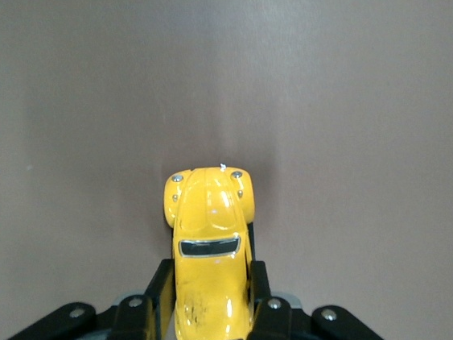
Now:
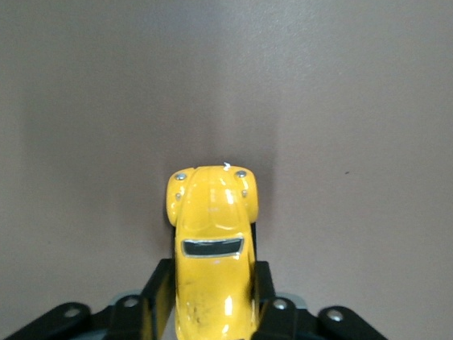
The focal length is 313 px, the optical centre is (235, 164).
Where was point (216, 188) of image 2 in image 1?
moved
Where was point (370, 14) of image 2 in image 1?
[337, 286]
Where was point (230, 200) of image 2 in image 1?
moved
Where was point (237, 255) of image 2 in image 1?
moved
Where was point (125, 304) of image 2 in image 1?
on the gripper
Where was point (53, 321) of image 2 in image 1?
on the gripper
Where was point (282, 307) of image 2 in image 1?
on the gripper
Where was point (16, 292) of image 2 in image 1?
out of view
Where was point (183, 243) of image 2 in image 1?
moved
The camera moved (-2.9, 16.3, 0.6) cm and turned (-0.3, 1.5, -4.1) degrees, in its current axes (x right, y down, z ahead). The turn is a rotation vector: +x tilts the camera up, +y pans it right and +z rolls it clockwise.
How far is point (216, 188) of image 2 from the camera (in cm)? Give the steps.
Same point in image 1: it moved, so can't triangulate
Depth by eye ≈ 14.5 cm
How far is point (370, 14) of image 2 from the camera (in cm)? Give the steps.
Same point in image 1: (337, 286)
Lens distortion: small
Corrected for the turn = (337, 286) rotated by (0.3, -1.5, 4.1) degrees = (319, 290)
Parallax in y = 290 − 14 = 276 px
Pixels from centre = 290 − 164 = 126 px
Depth = (focal length × move down − pixels from centre × move ahead) ÷ parallax = (313 × 16.3 − 126 × 0.6) ÷ 276 = (5101.9 − 75.6) ÷ 276 = 5026.3 ÷ 276 = 18.2 cm
